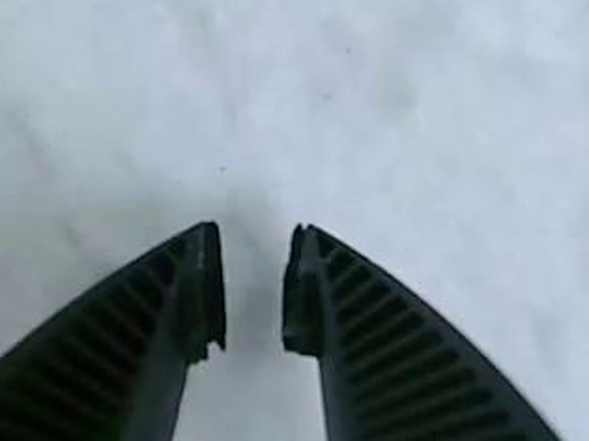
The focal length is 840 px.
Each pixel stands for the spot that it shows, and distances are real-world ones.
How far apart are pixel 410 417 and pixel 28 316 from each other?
0.071 metres

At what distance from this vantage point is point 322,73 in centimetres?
13.7

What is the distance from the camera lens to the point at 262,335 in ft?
0.460

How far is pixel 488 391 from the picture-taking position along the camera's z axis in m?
0.099

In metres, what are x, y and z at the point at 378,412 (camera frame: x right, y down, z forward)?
(0.009, 0.021, 0.097)

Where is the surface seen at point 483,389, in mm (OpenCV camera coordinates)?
(22, 19, 100)

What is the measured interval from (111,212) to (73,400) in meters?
0.046

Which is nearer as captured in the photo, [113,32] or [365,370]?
[365,370]

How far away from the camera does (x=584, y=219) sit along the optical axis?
0.459ft

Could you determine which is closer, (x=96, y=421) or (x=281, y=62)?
(x=96, y=421)

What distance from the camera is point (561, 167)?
139 mm

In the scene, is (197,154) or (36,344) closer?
(36,344)

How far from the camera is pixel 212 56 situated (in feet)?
0.447

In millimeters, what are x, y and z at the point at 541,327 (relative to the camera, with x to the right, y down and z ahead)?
(40, 17, 141)

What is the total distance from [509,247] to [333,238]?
3.2cm

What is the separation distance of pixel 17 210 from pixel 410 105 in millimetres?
67

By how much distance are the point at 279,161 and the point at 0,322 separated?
5.3 centimetres

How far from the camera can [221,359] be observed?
0.461 ft

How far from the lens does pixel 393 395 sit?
99 millimetres

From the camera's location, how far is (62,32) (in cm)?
13.5

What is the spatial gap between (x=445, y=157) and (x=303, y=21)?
3.2 cm
